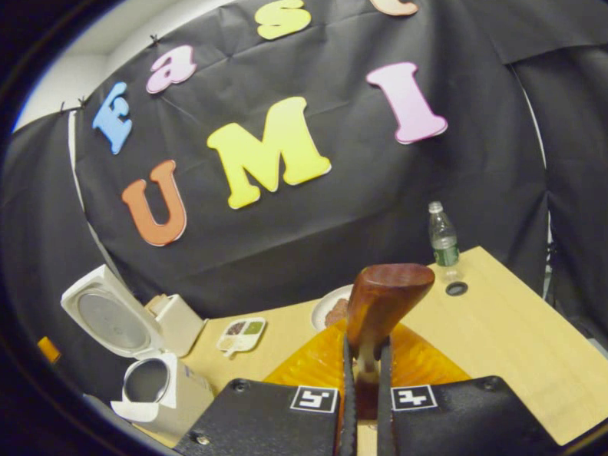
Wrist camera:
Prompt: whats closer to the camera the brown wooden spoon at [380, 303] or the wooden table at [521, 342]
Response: the brown wooden spoon

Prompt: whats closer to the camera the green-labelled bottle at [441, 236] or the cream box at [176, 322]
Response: the green-labelled bottle

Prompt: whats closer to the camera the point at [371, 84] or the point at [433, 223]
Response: the point at [433, 223]

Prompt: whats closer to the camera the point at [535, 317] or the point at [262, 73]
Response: the point at [535, 317]

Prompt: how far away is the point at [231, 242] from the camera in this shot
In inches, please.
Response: 31.5 in

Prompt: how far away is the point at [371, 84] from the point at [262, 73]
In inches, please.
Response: 14.4 in

